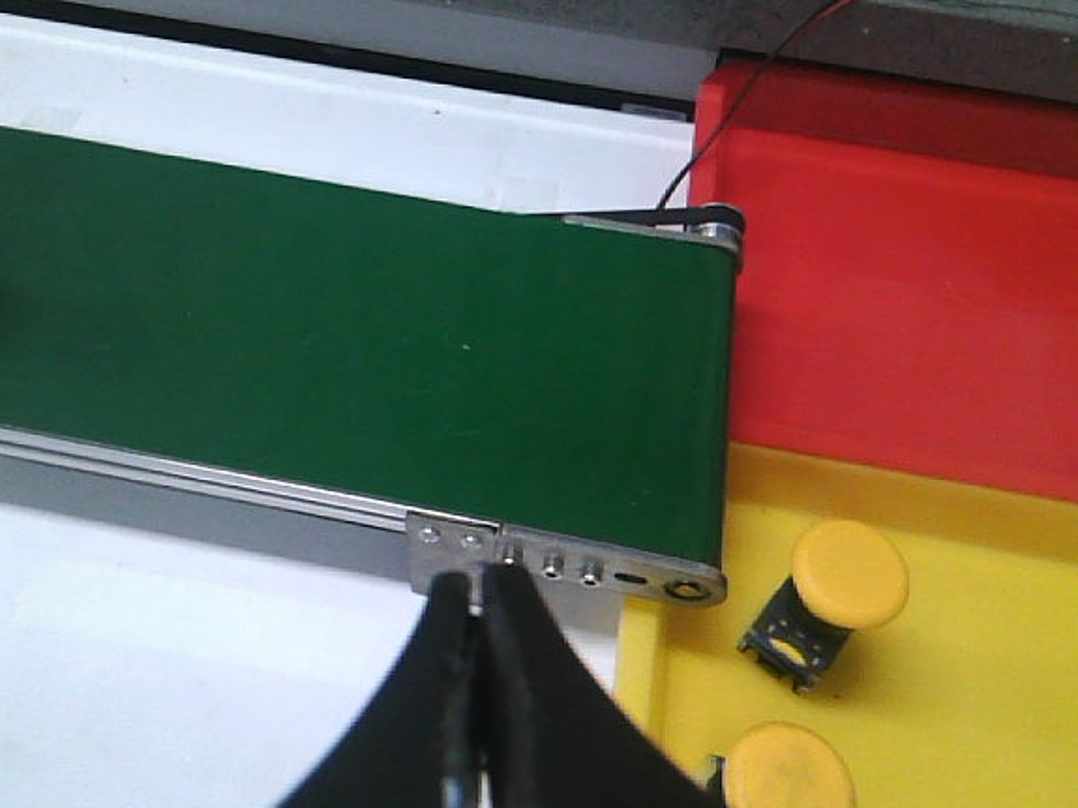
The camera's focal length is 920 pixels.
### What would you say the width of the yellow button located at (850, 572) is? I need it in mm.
Somewhere near 37 millimetres.

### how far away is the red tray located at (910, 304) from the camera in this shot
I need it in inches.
The depth is 18.7 inches.

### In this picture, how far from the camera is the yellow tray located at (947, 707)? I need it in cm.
Close to 36.0 centimetres.

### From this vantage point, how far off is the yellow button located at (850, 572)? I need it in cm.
Its depth is about 30.8 centimetres.

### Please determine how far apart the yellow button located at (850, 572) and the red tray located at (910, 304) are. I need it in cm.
Somewhere around 21.9 centimetres.

